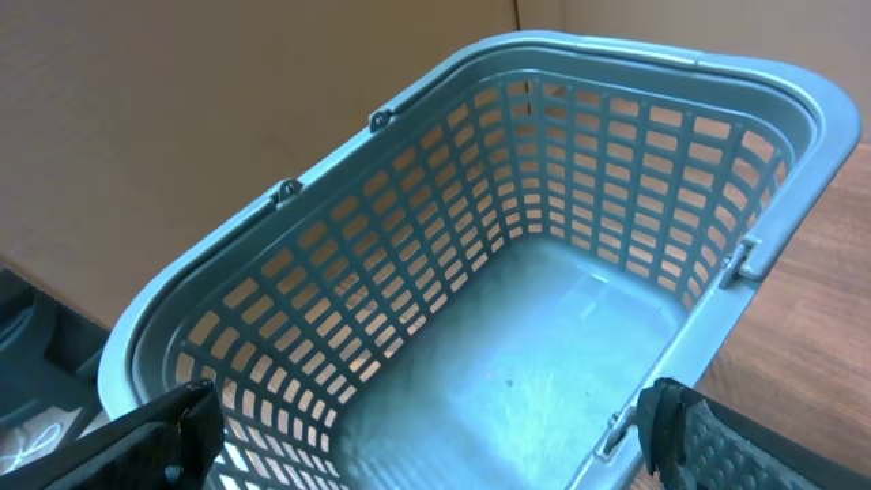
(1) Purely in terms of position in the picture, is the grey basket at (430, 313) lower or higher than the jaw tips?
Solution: higher
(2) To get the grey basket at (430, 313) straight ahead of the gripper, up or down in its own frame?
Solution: down
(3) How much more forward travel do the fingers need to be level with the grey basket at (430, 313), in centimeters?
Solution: 35.1
